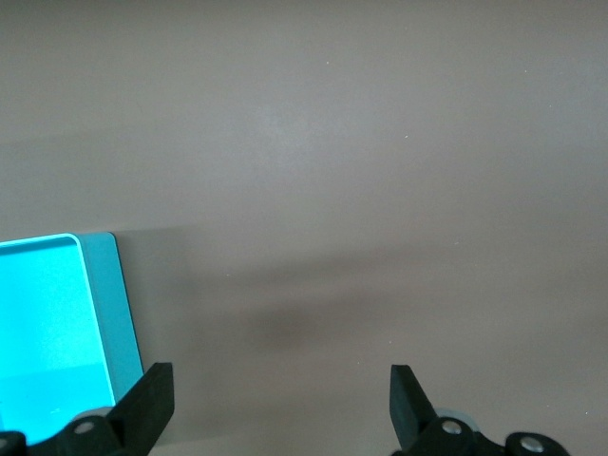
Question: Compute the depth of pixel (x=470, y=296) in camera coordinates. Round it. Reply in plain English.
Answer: About 56 centimetres.

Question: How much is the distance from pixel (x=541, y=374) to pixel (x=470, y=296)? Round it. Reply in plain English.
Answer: About 18 centimetres, straight-line.

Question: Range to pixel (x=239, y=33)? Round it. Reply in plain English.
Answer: The depth is 50 centimetres.

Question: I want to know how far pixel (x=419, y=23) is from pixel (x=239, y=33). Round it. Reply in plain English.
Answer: Estimated: 25 centimetres.

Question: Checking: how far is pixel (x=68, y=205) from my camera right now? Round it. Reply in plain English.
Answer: Depth: 53 centimetres.

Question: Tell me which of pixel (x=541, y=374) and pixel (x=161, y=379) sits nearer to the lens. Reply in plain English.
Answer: The closer one is pixel (x=161, y=379).

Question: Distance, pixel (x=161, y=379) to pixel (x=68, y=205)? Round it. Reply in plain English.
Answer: About 49 centimetres apart.

